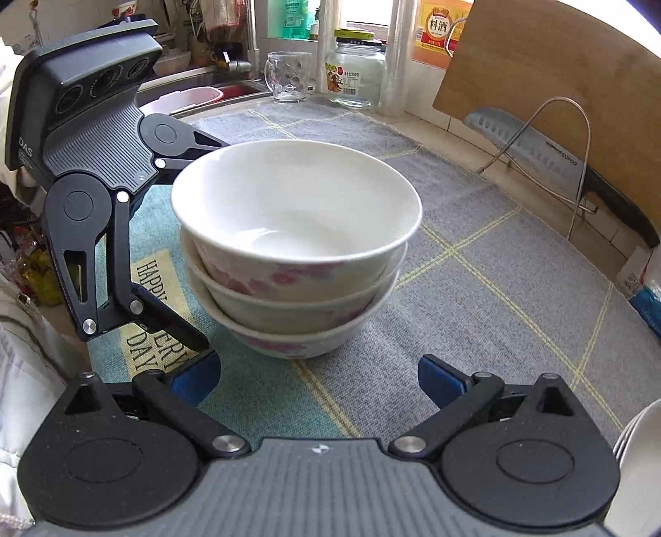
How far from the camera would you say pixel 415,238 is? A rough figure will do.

0.25 m

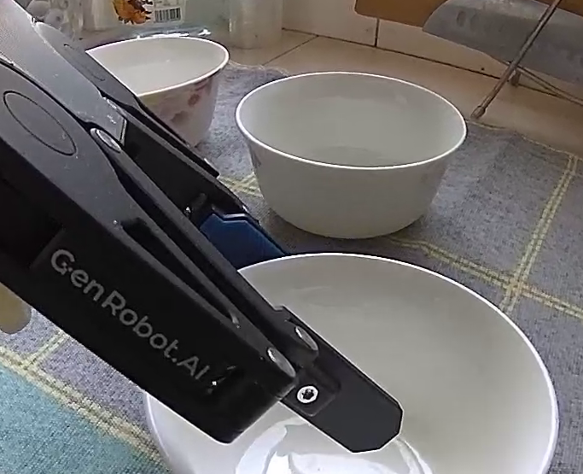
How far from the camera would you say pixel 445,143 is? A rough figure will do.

0.31 m

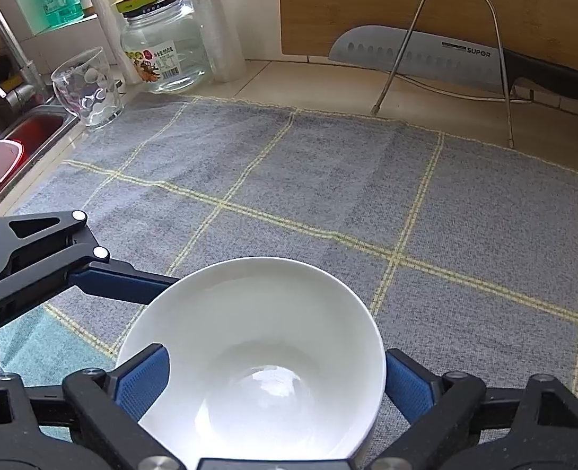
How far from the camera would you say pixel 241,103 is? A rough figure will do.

0.44 m

